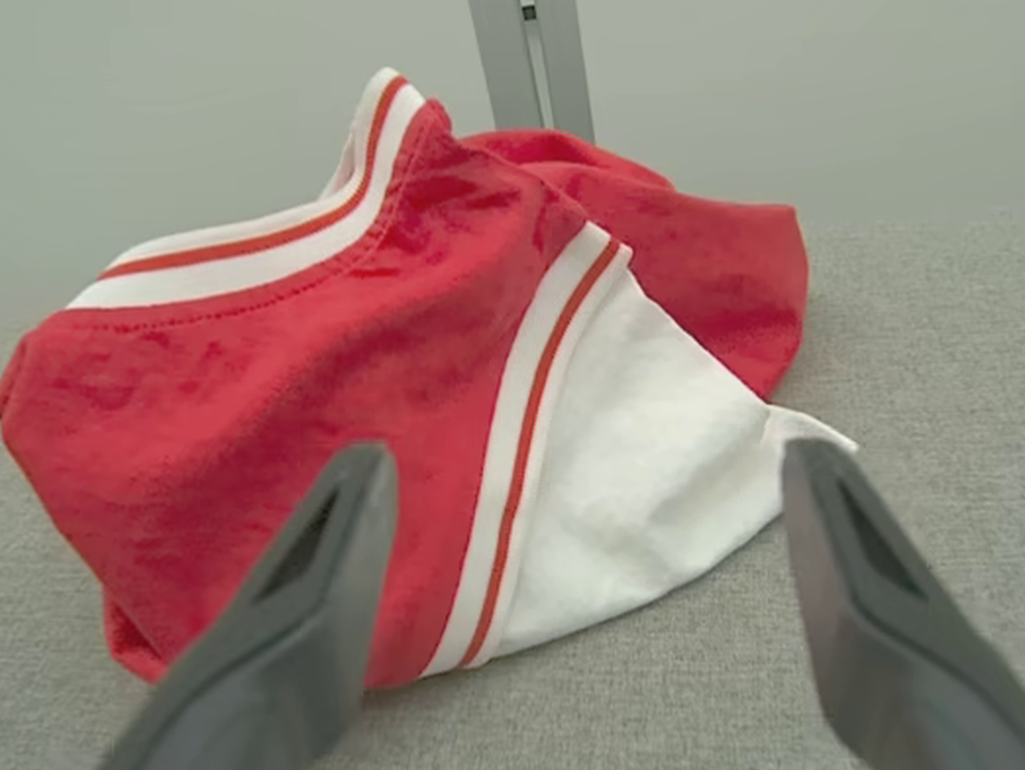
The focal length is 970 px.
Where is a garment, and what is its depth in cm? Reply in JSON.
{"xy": [521, 315], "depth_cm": 24.1}
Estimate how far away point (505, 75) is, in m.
0.746
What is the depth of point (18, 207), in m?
0.884
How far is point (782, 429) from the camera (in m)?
0.272
